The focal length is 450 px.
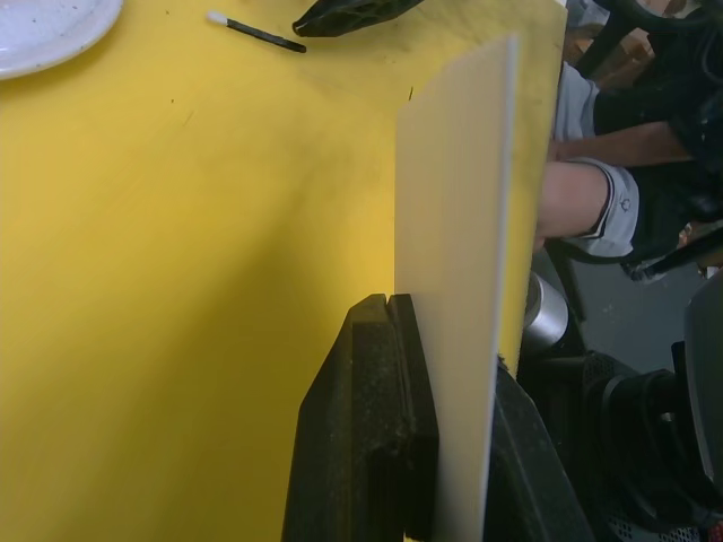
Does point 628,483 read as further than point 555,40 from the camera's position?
No

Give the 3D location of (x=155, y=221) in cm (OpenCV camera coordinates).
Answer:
(-5.9, -1.4, 12.4)

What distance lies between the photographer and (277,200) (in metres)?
0.15

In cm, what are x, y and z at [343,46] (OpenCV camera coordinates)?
(-1.0, -10.8, 20.9)

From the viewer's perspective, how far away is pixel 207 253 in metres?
0.13

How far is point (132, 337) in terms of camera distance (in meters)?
0.11

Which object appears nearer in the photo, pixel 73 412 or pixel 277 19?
pixel 73 412

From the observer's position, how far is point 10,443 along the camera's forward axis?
0.297 ft

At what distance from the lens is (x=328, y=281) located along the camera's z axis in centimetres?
14.2

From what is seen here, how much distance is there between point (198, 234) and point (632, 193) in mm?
887

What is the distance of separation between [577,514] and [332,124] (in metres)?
0.16

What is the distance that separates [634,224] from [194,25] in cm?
85.9

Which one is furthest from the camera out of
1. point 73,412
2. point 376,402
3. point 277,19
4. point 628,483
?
point 628,483

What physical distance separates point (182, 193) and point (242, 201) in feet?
0.06

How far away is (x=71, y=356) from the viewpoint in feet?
0.34

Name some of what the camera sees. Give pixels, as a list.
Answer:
- flat white matchbox [463,283]

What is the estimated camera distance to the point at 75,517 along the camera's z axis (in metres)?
0.09

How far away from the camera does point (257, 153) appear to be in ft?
0.51
